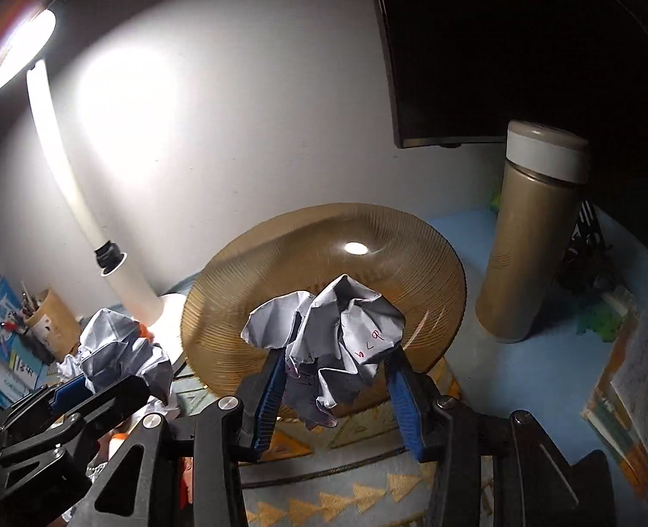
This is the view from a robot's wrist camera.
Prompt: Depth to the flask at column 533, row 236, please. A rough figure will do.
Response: 15 centimeters

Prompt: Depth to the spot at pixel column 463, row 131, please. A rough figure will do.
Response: 21 centimeters

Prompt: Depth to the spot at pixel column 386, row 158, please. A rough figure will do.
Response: 34 centimeters

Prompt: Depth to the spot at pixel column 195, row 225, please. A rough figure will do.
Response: 34 centimeters

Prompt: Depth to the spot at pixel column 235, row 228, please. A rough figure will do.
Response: 35 centimeters

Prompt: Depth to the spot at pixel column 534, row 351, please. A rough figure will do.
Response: 20 centimeters

